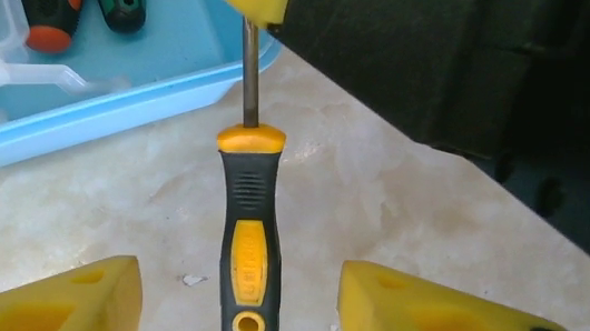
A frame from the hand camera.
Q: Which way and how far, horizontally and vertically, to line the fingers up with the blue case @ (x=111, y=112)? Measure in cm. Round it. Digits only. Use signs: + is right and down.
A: [-5, -1]
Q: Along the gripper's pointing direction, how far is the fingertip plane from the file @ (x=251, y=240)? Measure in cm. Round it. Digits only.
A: 1
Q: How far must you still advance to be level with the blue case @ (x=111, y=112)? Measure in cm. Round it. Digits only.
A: 7
